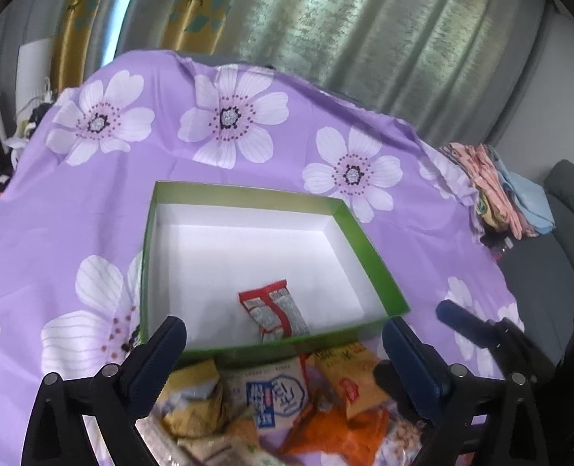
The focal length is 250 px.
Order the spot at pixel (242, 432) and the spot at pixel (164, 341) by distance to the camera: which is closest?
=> spot at pixel (164, 341)
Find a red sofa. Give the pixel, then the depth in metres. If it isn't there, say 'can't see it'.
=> can't see it
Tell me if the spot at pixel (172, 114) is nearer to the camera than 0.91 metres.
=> yes
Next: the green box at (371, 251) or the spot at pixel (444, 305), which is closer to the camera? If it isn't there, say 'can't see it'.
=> spot at pixel (444, 305)
